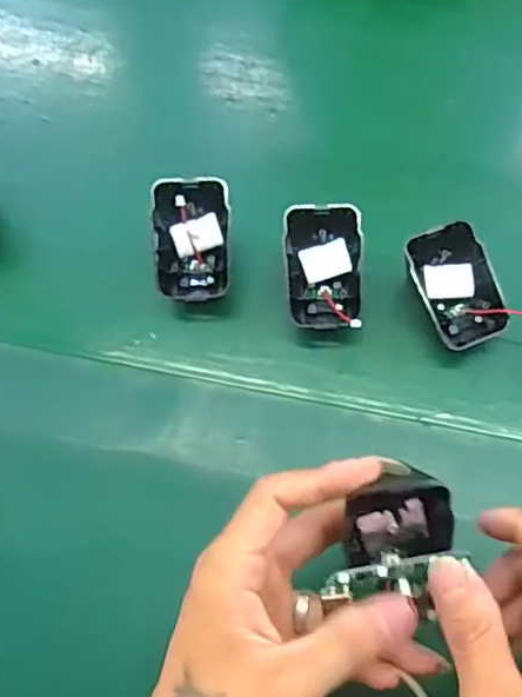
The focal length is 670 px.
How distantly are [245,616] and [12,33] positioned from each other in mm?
467

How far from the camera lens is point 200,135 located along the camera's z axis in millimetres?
480

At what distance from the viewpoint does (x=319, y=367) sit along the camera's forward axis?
40.1cm

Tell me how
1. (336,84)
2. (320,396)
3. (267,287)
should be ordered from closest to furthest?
(320,396)
(267,287)
(336,84)

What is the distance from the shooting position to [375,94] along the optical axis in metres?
0.485

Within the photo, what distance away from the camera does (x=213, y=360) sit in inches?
16.10

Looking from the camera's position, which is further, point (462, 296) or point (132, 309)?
point (132, 309)

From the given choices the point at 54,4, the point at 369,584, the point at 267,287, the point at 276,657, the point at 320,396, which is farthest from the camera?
the point at 54,4

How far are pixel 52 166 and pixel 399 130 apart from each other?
9.24 inches

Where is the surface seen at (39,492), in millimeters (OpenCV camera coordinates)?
(-117, 79, 376)

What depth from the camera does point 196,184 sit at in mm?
414

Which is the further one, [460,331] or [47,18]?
[47,18]

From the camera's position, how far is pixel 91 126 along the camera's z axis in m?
0.496

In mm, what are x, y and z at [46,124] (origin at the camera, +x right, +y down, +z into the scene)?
(-141, -148, 502)

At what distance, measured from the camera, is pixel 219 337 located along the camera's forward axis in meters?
0.421

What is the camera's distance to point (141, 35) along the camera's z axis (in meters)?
0.523

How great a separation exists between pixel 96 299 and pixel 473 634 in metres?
0.305

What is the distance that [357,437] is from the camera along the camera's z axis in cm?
36.2

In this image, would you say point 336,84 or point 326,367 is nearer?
point 326,367

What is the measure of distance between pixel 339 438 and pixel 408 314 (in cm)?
9.6

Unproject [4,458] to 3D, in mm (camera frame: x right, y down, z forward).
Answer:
(-137, 62, 384)

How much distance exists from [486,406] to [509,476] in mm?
45

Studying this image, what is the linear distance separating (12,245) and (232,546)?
0.297 metres
